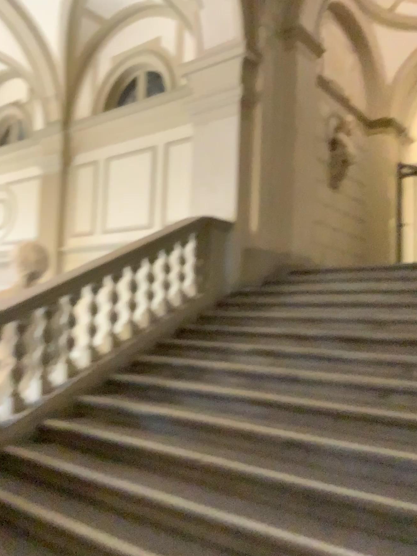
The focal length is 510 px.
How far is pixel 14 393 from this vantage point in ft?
12.7

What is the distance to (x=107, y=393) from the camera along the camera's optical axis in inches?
164

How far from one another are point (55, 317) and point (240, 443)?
1.95m

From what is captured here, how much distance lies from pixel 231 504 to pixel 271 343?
1.98 m

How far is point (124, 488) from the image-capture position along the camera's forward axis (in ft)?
9.45

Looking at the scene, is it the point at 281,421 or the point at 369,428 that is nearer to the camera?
the point at 369,428

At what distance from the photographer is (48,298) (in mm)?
4189

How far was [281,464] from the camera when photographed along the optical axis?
2858 millimetres

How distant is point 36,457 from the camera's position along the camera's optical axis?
331cm

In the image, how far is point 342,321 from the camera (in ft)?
14.8

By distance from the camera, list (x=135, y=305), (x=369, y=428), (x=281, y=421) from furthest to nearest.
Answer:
(x=135, y=305) → (x=281, y=421) → (x=369, y=428)

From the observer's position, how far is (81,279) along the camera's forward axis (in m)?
4.46

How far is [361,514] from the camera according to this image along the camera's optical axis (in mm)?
2413

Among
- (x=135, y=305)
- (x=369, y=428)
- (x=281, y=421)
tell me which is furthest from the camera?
(x=135, y=305)

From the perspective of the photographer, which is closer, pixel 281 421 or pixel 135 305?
pixel 281 421

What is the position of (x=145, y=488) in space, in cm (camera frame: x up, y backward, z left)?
(-116, -284, 35)

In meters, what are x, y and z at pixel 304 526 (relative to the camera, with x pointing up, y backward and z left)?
(-1.14, -2.36, -0.44)

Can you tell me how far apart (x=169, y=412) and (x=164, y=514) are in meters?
0.96

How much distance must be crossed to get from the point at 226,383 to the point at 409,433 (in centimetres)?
143

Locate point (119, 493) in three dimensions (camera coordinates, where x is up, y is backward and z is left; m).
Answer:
(-1.21, -2.89, 0.50)

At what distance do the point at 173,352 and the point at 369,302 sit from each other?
1.88m

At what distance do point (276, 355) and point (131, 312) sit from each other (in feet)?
4.92
